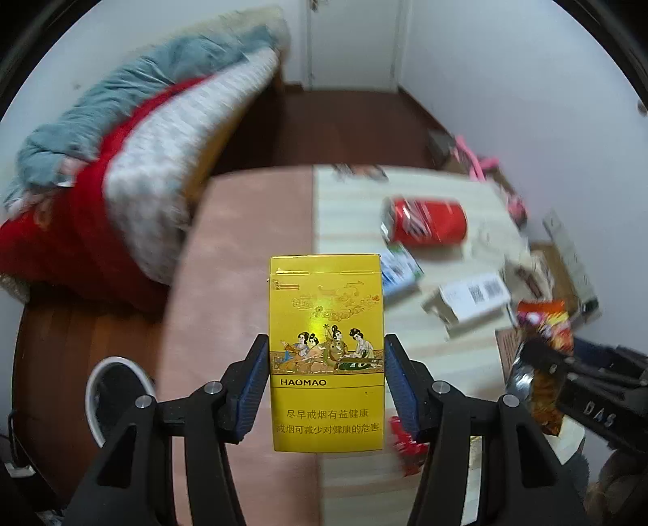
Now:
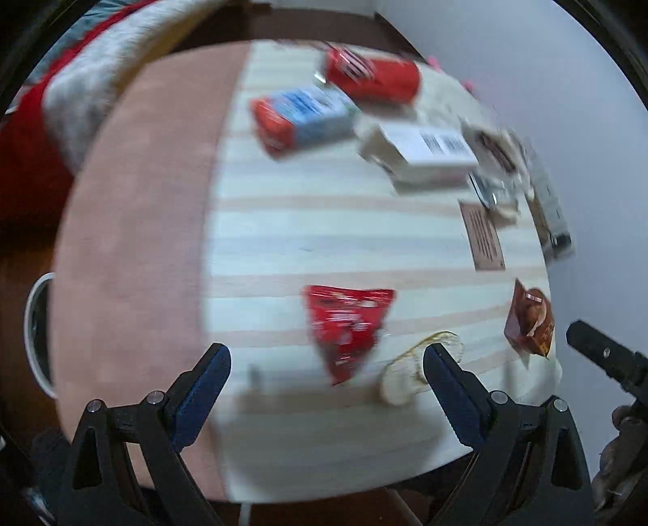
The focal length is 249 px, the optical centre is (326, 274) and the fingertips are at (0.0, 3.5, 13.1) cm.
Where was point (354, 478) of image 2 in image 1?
out of view
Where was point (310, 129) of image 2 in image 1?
[388, 297]
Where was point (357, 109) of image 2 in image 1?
[420, 272]
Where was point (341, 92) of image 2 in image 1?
[407, 253]
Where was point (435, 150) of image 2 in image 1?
[478, 300]
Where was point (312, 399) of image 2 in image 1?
[388, 485]
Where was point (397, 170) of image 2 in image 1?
[451, 320]
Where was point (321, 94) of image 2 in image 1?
[393, 262]
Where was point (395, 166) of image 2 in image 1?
[449, 318]
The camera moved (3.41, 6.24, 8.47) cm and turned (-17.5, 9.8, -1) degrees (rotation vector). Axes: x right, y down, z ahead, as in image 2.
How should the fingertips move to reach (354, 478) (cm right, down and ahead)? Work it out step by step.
Same point in image 1: out of view, so can't triangulate
Estimated depth ≈ 14.0 cm
Right of the camera ≈ 2.2 cm
Down from the camera ≈ 15.4 cm
From the fingertips = (right, down, depth) - fingertips = (2.2, 15.4, 14.0) - (0.0, 3.5, 13.1) = (2.2, 11.9, 0.9) cm
Between the fingers? no
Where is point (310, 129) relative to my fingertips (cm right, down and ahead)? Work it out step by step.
Same point in image 1: (388, 297)
Lens distortion: too large to triangulate
Estimated depth ≈ 17.4 cm
Right of the camera ≈ -1.2 cm
Down from the camera ≈ -11.6 cm
From the fingertips = (right, down, depth) - fingertips = (-1.2, -11.6, 17.4) - (0.0, 3.5, 13.1) = (-1.2, -15.1, 4.3) cm
Between the fingers? no
